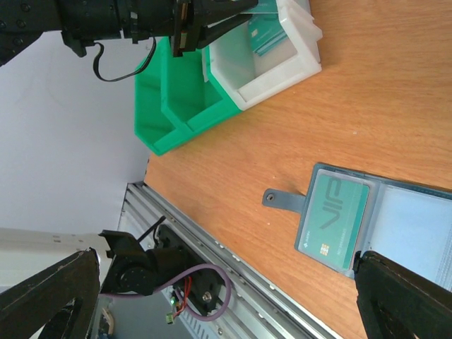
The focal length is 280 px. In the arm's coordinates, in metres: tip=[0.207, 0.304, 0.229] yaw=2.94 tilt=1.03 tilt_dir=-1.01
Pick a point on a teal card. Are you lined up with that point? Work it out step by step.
Teal card: at (335, 213)
Where the gripper would land if it went straight down: (416, 243)
Offset right in the image ≈ -0.069 m
Offset up in the image ≈ 0.028 m
Image right, in the arm's axes = (cos(yaw), sin(yaw)) = (cos(2.94), sin(2.94)) = (-0.980, 0.200)
Image up, in the arm's axes = (-sin(yaw), cos(yaw)) = (-0.200, -0.980)
Move = offset right × image right + offset up × image up = -0.069 × (-0.980, 0.200) + 0.028 × (-0.200, -0.980) = (0.062, -0.041) m
New position = tip + move = (0.207, 0.304) + (0.062, -0.041) = (0.269, 0.263) m
Length of the move = √(0.062² + (-0.041)²) = 0.074 m
Lined up (within 0.02 m)? 0.074 ≥ 0.02, so no
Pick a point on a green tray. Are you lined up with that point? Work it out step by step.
Green tray: at (178, 105)
Where the gripper would land if it went straight down: (416, 243)
Offset right in the image ≈ -0.292 m
Offset up in the image ≈ 0.207 m
Image right, in the arm's axes = (cos(yaw), sin(yaw)) = (cos(2.94), sin(2.94)) = (-0.980, 0.200)
Image up, in the arm's axes = (-sin(yaw), cos(yaw)) = (-0.200, -0.980)
Move = offset right × image right + offset up × image up = -0.292 × (-0.980, 0.200) + 0.207 × (-0.200, -0.980) = (0.245, -0.261) m
New position = tip + move = (0.207, 0.304) + (0.245, -0.261) = (0.452, 0.043) m
Length of the move = √(0.245² + (-0.261)²) = 0.358 m
Lined up (within 0.02 m)? 0.358 ≥ 0.02, so no
